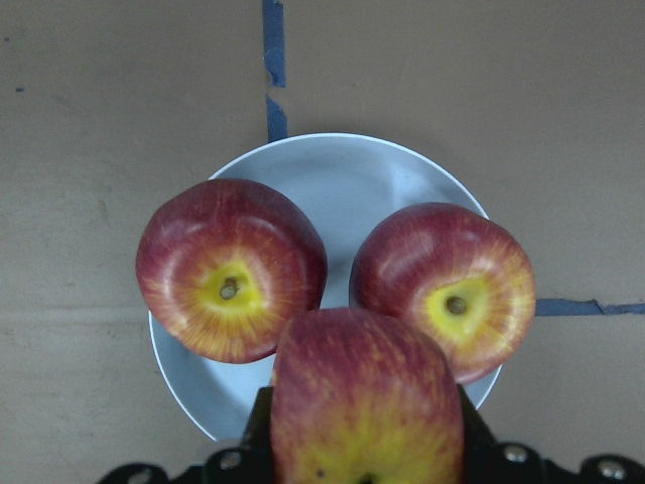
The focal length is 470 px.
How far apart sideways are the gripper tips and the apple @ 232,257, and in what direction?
left: 0.047 meters

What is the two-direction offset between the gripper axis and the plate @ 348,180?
left: 0.001 meters and up: 0.082 meters

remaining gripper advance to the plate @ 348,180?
0.080 meters

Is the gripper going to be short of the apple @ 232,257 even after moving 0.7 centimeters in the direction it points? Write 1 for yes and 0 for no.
1

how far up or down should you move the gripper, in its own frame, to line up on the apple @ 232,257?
up: 0.052 meters

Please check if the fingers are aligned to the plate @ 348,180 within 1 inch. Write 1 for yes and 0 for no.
0

